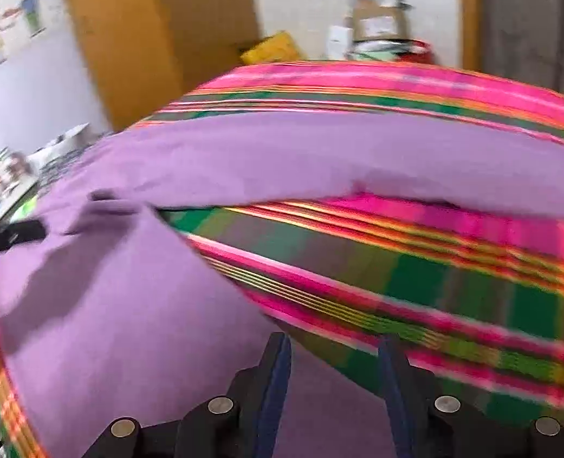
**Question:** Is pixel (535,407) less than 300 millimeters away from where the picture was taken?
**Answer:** yep

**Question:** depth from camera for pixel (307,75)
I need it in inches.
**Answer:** ~22.1 inches

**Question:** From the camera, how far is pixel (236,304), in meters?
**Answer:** ~0.204 meters

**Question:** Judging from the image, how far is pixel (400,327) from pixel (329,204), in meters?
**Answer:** ~0.124 meters

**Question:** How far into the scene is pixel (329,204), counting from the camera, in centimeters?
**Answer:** ~26.8 centimeters

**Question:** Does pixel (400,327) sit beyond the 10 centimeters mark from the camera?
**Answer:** yep

